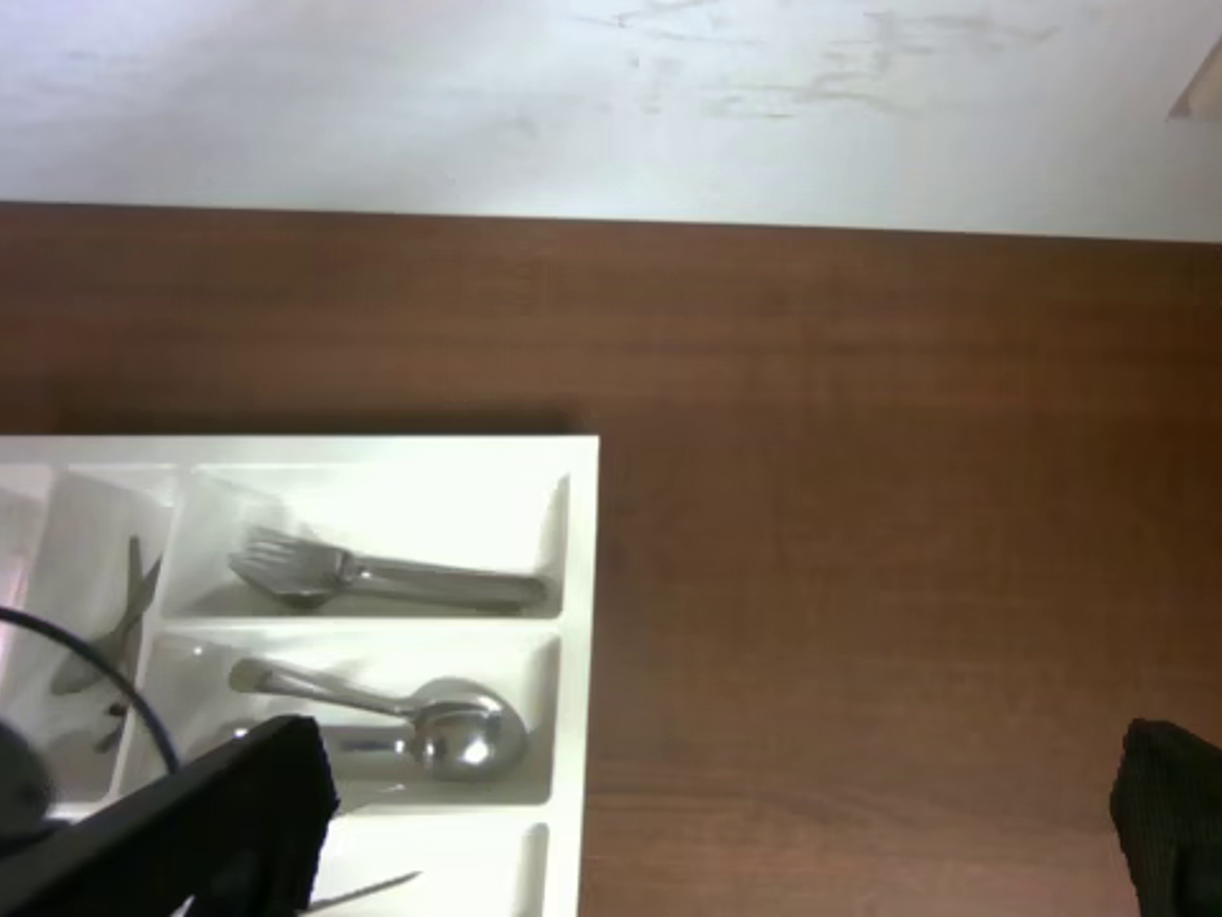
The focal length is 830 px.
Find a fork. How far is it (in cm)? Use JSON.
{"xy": [304, 571], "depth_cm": 53.3}
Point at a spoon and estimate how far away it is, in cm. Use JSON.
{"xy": [462, 739], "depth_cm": 49.7}
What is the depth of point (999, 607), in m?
0.539
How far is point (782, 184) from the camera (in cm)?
60.3
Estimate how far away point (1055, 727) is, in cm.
51.3
